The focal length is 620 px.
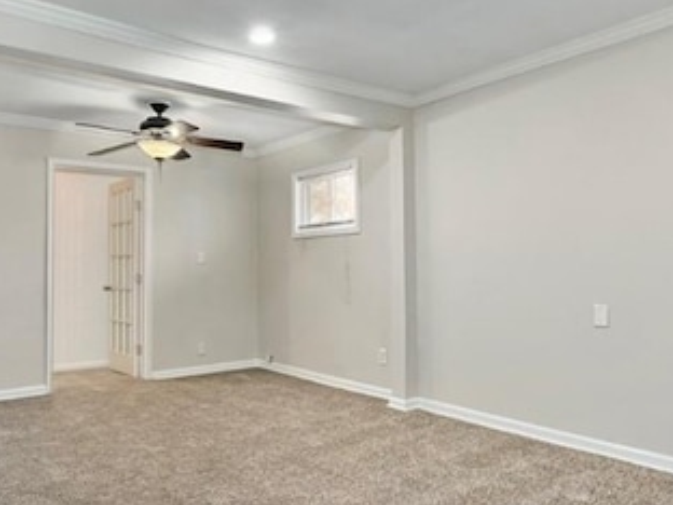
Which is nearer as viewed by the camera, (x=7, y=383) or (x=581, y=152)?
(x=581, y=152)

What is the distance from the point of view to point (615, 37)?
3649 millimetres

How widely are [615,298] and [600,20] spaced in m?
1.60

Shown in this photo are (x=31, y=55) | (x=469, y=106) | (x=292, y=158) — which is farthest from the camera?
(x=292, y=158)

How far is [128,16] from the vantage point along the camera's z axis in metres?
3.37

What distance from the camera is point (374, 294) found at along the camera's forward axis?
18.1ft

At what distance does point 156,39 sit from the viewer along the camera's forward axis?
363 cm

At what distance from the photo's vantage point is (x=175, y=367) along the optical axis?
6.45m

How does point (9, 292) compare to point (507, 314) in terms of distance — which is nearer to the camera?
point (507, 314)

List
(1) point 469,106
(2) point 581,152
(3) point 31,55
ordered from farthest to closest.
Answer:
(1) point 469,106 > (2) point 581,152 > (3) point 31,55

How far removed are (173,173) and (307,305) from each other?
1978mm

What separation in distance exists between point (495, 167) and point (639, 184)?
104cm

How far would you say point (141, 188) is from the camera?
6381 mm

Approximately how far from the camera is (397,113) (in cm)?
496

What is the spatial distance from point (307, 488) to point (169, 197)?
410cm

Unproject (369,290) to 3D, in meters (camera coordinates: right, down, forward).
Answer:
(0.30, 0.35, 5.56)

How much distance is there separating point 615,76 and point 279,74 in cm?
213

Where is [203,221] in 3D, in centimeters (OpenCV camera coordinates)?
(-145, -33, 673)

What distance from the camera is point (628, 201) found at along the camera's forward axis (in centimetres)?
363

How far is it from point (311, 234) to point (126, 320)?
2.34 metres

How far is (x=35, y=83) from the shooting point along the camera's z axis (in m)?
4.46

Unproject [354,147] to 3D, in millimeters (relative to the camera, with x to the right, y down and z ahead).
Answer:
(169, -951, 5688)

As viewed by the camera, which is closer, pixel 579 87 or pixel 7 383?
pixel 579 87
